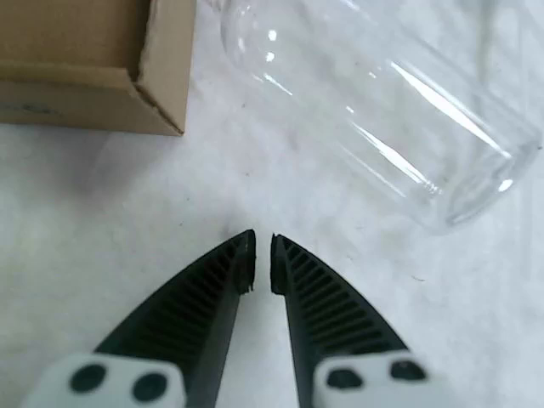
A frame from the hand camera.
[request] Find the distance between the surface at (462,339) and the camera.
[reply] Roughly 15.4 centimeters.
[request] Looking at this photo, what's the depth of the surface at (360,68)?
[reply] Roughly 15.8 centimeters.
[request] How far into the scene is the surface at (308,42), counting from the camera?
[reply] Roughly 15.8 centimeters.
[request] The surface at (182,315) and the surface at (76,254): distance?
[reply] Roughly 7.8 centimeters.
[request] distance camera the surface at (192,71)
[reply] Roughly 16.2 centimeters.
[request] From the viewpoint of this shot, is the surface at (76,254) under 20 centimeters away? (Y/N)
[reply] Y.
